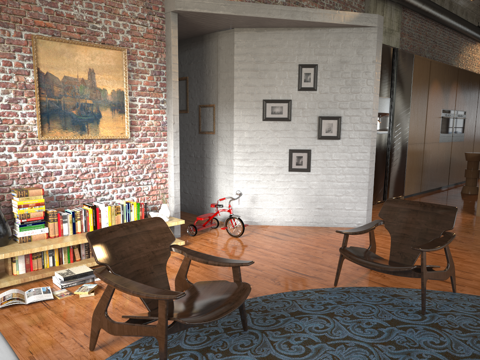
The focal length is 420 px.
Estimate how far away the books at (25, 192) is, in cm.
421.7
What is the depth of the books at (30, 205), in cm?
422.4
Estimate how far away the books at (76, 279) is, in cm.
404.8
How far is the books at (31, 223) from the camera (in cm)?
425.6
